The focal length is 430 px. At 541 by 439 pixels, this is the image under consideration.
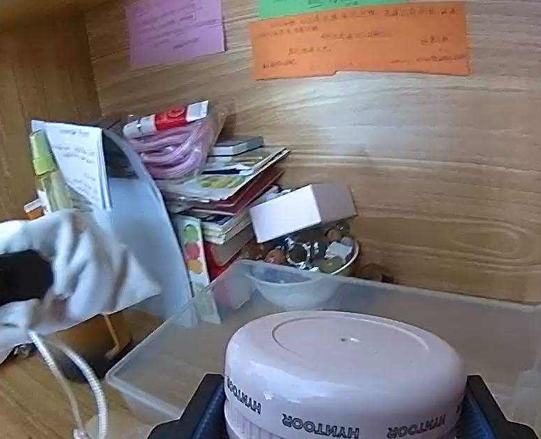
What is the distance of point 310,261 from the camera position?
38.5 cm

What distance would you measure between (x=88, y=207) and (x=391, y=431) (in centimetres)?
44.4

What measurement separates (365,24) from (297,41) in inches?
2.72

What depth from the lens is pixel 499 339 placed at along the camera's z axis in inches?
10.19

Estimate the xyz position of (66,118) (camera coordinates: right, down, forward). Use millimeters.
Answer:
(-271, -138, 516)

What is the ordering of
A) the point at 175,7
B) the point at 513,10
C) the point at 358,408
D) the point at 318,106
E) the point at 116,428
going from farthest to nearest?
the point at 175,7 → the point at 318,106 → the point at 116,428 → the point at 513,10 → the point at 358,408

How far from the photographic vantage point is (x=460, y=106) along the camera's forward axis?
330mm

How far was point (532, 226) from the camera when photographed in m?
0.330

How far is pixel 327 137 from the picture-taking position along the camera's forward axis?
411mm

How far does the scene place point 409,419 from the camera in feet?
0.251

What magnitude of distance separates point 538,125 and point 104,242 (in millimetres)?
322

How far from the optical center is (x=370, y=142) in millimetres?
388

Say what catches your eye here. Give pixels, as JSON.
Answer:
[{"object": "clear plastic bin", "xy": [513, 330]}]

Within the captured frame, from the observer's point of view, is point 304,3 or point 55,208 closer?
point 304,3

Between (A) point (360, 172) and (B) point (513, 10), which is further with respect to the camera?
(A) point (360, 172)

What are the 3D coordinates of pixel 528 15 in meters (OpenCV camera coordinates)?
(0.190, -0.168, 0.267)

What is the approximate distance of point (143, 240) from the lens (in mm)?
415

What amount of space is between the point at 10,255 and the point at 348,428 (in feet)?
0.423
